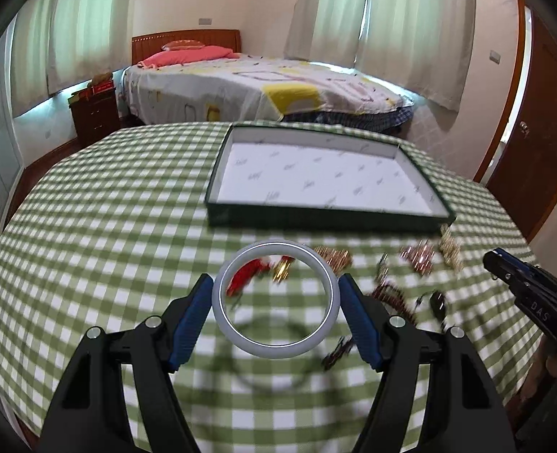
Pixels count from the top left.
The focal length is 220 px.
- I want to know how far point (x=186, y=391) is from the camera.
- It's 0.119 m away.
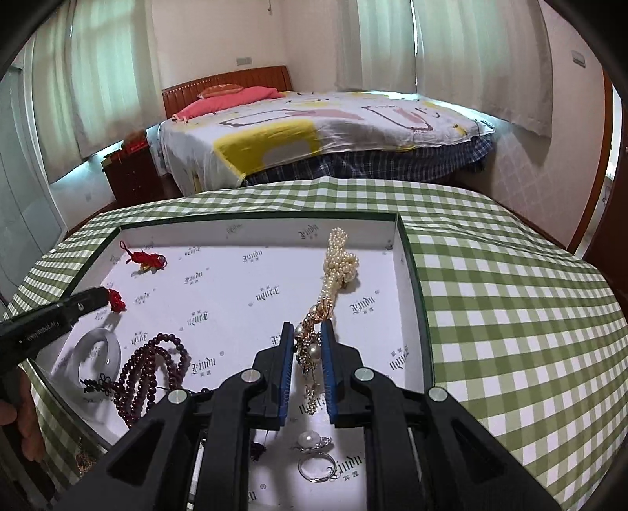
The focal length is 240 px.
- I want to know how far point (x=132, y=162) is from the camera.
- It's 1.477 m away.
